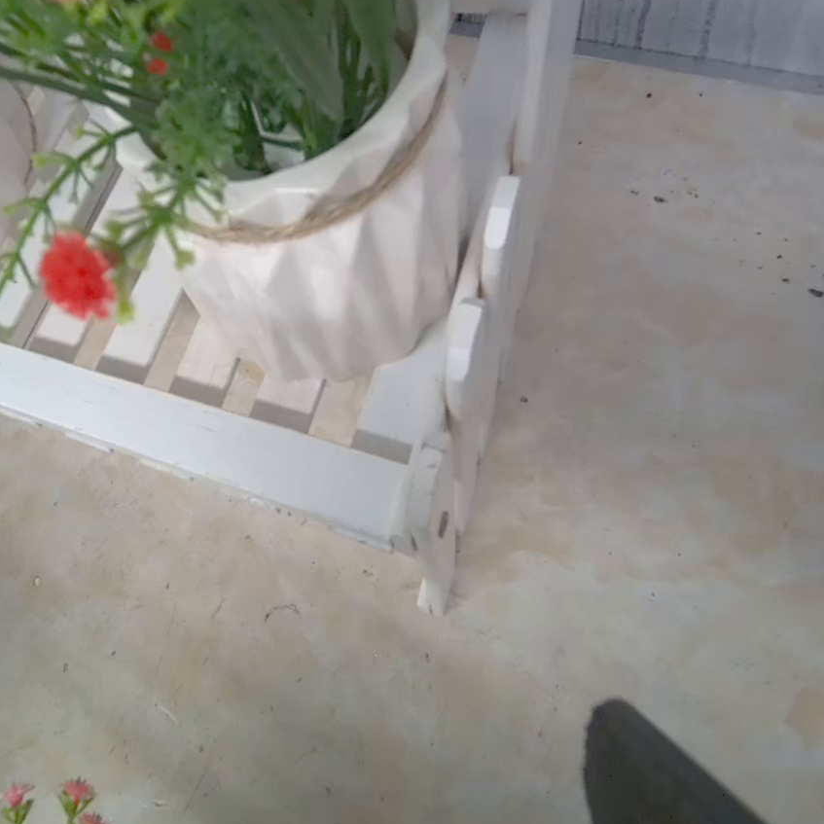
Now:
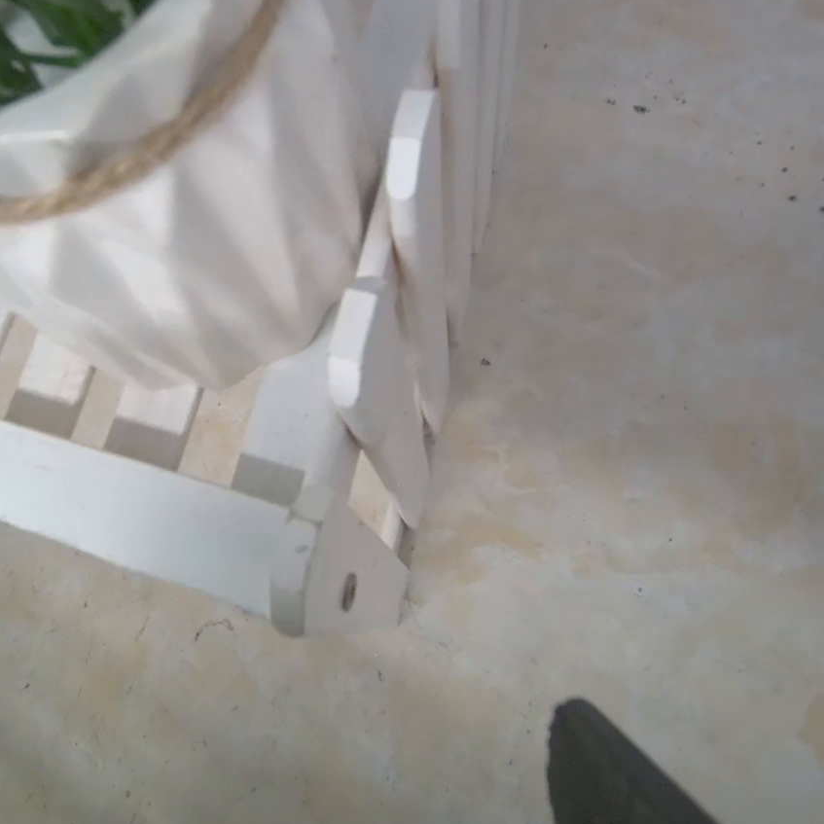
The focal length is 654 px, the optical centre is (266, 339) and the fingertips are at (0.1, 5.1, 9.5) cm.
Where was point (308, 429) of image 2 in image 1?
[412, 410]
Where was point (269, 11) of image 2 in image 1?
[430, 123]
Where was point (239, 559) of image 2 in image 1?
[368, 498]
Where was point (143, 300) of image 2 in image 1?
[319, 302]
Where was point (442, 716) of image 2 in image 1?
[480, 693]
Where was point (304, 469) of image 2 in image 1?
[409, 440]
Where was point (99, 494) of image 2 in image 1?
[251, 449]
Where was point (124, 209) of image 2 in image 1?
[327, 239]
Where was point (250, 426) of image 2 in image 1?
[362, 410]
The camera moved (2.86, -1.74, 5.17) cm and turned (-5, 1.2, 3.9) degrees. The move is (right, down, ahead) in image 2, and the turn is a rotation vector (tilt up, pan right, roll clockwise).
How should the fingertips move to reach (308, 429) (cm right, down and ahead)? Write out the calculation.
Same point in image 1: (412, 410)
Lens distortion: small
Without the rotation = (412, 410) rotated by (5, -1.2, -3.9) degrees = (400, 343)
Disparity in x = 400 - 308 = 92 px
Pixels from centre = 400 - 266 = 134 px
Depth = (focal length * move right - pixels from centre * move ahead) / disparity = (654 * 2.86 - 134 * 5.17) / 92 = (1870.44 - 692.78) / 92 = 1177.66 / 92 = 12.8 cm
Right of the camera ≈ 0.8 cm
Down from the camera ≈ 1.6 cm
Offset = (right, down, depth) - fingertips = (0.8, 1.6, 12.8) - (0.1, 5.1, 9.5) = (0.7, -3.5, 3.3) cm
Between the fingers? no
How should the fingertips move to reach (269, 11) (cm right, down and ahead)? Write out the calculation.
Same point in image 1: (430, 123)
Lens distortion: small
Without the rotation = (430, 123) rotated by (5, -1.2, -3.9) degrees = (403, 48)
Disparity in x = 403 - 269 = 134 px
Pixels from centre = 403 - 266 = 137 px
Depth = (focal length * move right - pixels from centre * move ahead) / disparity = (654 * 2.86 - 137 * 5.17) / 134 = (1870.44 - 708.29) / 134 = 1162.15 / 134 = 8.7 cm
Right of the camera ≈ 0.1 cm
Down from the camera ≈ -4.1 cm
Offset = (right, down, depth) - fingertips = (0.1, -4.1, 8.7) - (0.1, 5.1, 9.5) = (0.0, -9.2, -0.8) cm
Between the fingers? no
